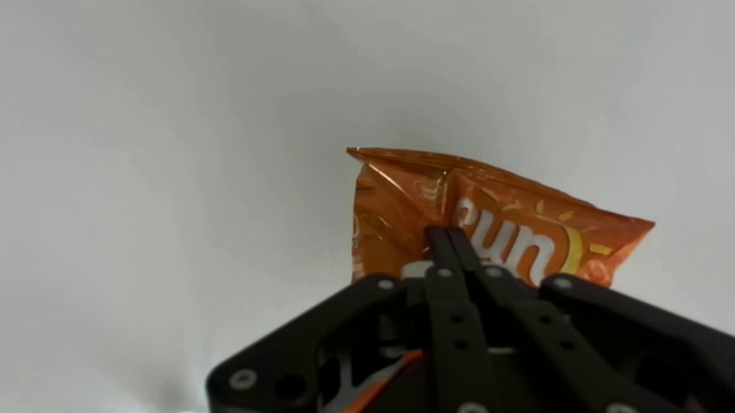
how far is pixel x=216, y=246 from the creased orange packet @ x=494, y=201 in real life
(1) 37.2 centimeters
(2) 17.5 centimeters
2
Does the camera see the creased orange packet @ x=494, y=201 from a shorter distance than pixel x=605, y=60?
(1) Yes
(2) No
1
Camera-to-pixel x=639, y=18 range?
(1) 14.5 centimeters
(2) 9.1 centimeters
(3) 23.1 centimeters
(4) 36.8 centimeters
3
Which sits further from the lens, pixel x=216, y=246 or pixel x=515, y=209?
(1) pixel x=515, y=209
(2) pixel x=216, y=246
2
Checking: how far is pixel x=498, y=164 from my camera right now?
(1) 47.9 centimeters
(2) 34.1 centimeters
(3) 24.2 centimeters
3
What's the straight distance from pixel x=639, y=18 over to pixel x=135, y=351?
(1) 36.0 centimeters
(2) 62.7 centimeters
1
Give the 3D distance separating pixel x=498, y=164 and pixel x=515, y=209.
(1) 16.9 centimeters
(2) 36.7 centimeters
(3) 79.7 centimeters
(4) 7.8 centimeters
4
What's the range from the camera to pixel x=241, y=118?
(1) 25.8 centimeters
(2) 6.2 centimeters
(3) 52.5 centimeters
(4) 12.7 centimeters
1
